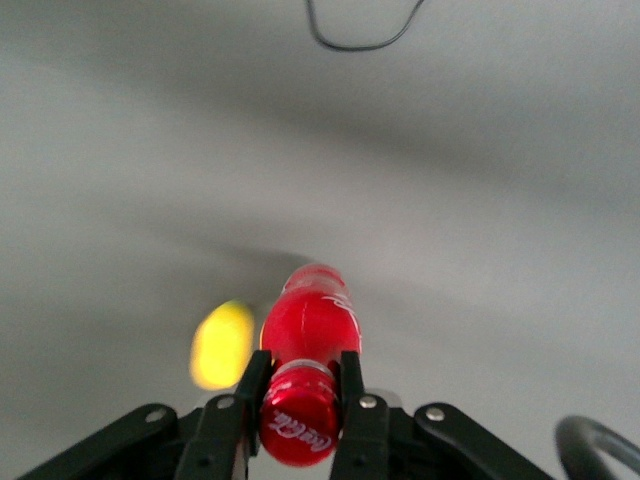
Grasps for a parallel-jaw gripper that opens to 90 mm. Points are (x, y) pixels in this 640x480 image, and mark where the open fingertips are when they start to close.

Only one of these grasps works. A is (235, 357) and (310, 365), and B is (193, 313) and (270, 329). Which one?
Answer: B

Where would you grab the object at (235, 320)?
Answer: [[193, 334], [264, 344]]

